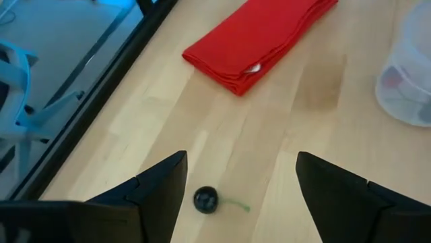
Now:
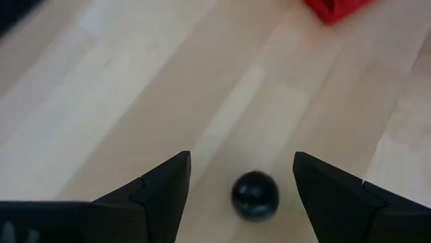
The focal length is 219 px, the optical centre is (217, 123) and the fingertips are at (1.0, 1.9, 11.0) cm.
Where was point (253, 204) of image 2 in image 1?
[205, 203]
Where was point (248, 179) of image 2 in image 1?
[201, 190]
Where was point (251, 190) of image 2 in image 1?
[203, 195]
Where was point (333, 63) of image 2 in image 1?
[246, 117]
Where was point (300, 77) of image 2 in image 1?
[227, 130]
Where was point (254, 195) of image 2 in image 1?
[204, 198]
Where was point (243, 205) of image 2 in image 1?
[200, 204]
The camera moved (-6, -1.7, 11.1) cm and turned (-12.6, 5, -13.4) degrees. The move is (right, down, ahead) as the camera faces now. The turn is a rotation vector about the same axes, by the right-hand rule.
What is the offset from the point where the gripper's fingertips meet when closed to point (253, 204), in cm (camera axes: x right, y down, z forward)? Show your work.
In image 1: (205, 203)
Lens distortion: small
Corrected for the turn = (205, 203) rotated by (12.6, -5, 13.4) degrees = (175, 146)
Disparity in x = 175 - 253 = -78 px
Pixels from centre = 175 - 217 = -42 px
Depth = (focal length · move right - pixels from centre · move ahead) / disparity = (219 · (-6) - (-42) · 11.1) / (-78) = (-1314 - (-466.2)) / (-78) = -847.8 / (-78) = 10.9 cm
Right of the camera = (x - centre x) · depth / focal length = (253 - 217) · 10.9 / 219 = 1.8 cm
Down from the camera = (y - centre y) · depth / focal length = (204 - 123) · 10.9 / 219 = 4.0 cm
From the fingertips = (right, down, depth) - fingertips = (1.8, 4.0, 10.9) - (1.0, 1.9, 11.0) = (0.8, 2.1, -0.1) cm
Between the fingers? no
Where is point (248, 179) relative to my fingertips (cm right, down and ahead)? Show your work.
In image 1: (201, 190)
Lens distortion: small
Corrected for the turn = (201, 190) rotated by (12.6, -5, 13.4) degrees = (173, 133)
Disparity in x = 173 - 248 = -75 px
Pixels from centre = 173 - 217 = -44 px
Depth = (focal length · move right - pixels from centre · move ahead) / disparity = (219 · (-6) - (-44) · 11.1) / (-75) = (-1314 - (-488.4)) / (-75) = -825.6 / (-75) = 11.0 cm
Right of the camera = (x - centre x) · depth / focal length = (248 - 217) · 11.0 / 219 = 1.6 cm
Down from the camera = (y - centre y) · depth / focal length = (179 - 123) · 11.0 / 219 = 2.8 cm
From the fingertips = (right, down, depth) - fingertips = (1.6, 2.8, 11.0) - (1.0, 1.9, 11.0) = (0.6, 0.9, 0.0) cm
Between the fingers? yes
